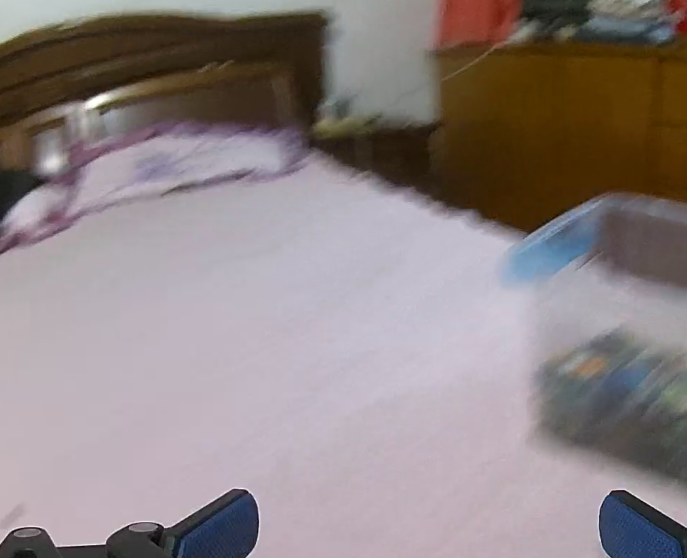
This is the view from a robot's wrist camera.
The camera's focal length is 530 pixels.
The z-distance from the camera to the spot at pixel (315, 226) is 89.4 centimeters.
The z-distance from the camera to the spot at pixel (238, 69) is 180.4 centimeters.
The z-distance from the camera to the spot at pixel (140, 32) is 167.5 centimeters.
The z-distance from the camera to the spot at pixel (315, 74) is 194.4 centimeters.
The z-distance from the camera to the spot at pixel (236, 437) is 37.0 centimeters.
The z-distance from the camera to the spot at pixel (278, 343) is 50.3 centimeters.
